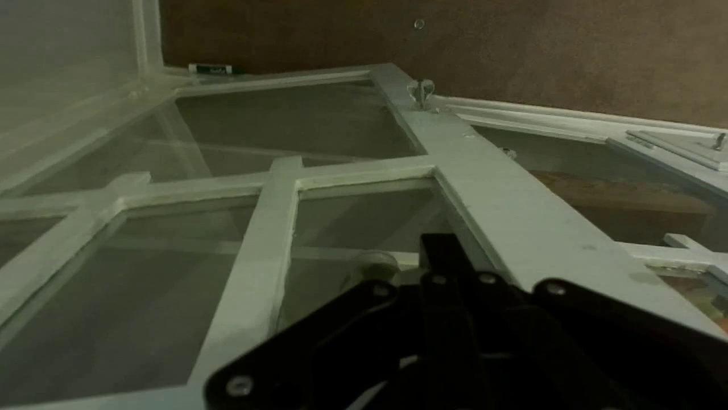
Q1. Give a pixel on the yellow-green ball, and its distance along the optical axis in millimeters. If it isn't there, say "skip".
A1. skip

Q2. At which pixel can you see a marker, and how far away, in millimeters? If it isn't there, say "skip".
A2. (212, 69), 944 mm

